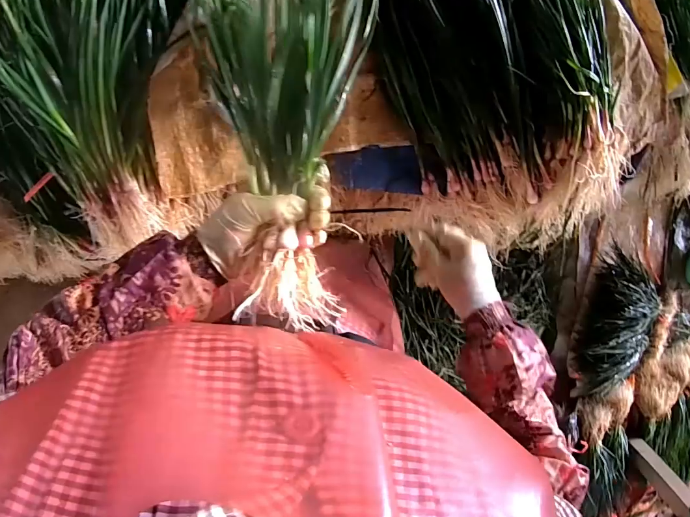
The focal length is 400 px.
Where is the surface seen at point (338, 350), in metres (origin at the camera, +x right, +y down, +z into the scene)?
(-0.003, 0.066, 0.282)

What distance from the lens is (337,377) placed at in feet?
0.80

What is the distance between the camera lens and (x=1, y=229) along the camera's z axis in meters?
0.59

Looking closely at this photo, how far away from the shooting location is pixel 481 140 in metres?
0.52

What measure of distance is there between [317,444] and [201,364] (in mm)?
87

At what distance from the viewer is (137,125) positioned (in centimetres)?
42.5

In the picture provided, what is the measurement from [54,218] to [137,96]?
31.7 cm

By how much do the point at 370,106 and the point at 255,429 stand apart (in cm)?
44.8

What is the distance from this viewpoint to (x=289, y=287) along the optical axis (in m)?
0.35

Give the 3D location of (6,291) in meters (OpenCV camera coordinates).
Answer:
(-1.389, 0.184, 1.226)

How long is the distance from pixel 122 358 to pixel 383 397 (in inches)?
6.77

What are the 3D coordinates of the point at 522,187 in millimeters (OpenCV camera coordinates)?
(256, -92, 523)

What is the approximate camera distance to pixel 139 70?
1.296 ft

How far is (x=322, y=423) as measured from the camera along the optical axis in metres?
0.20

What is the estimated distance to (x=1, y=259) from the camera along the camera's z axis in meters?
0.68

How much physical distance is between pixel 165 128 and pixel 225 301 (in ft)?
0.81

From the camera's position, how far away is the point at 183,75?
437 millimetres
